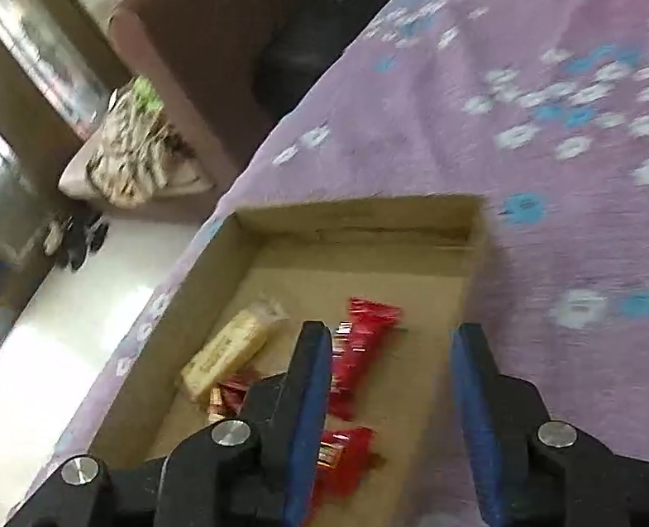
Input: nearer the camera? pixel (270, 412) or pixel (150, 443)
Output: pixel (270, 412)
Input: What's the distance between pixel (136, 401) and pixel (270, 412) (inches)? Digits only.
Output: 10.6
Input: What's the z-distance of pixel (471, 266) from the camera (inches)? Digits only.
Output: 9.3
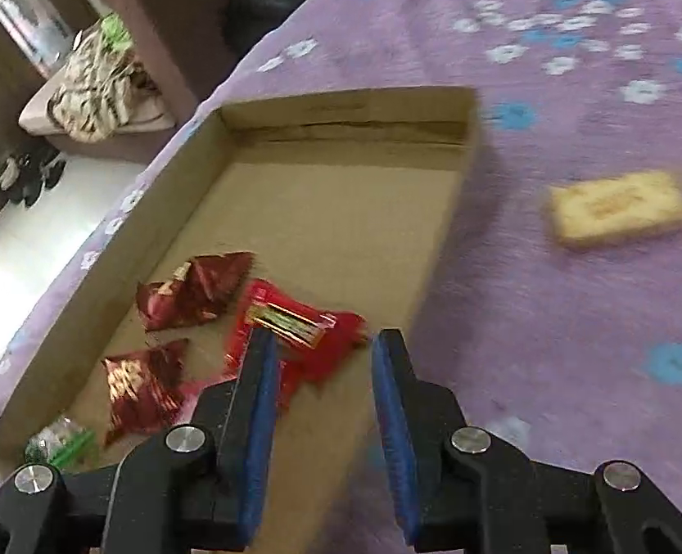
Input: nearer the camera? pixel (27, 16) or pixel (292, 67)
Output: pixel (292, 67)
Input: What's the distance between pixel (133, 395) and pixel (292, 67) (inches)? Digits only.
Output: 12.0
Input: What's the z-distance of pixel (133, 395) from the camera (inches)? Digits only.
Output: 9.0
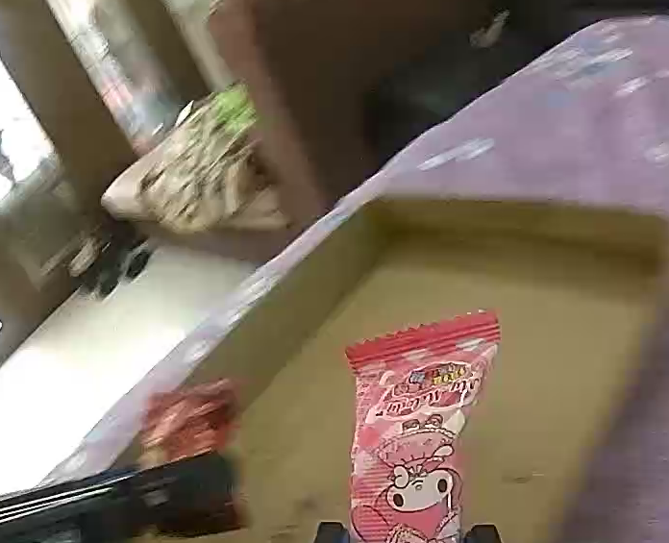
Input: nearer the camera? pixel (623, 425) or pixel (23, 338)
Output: pixel (623, 425)
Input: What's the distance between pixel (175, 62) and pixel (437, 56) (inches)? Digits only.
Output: 84.1
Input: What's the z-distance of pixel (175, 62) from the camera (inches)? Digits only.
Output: 125.0
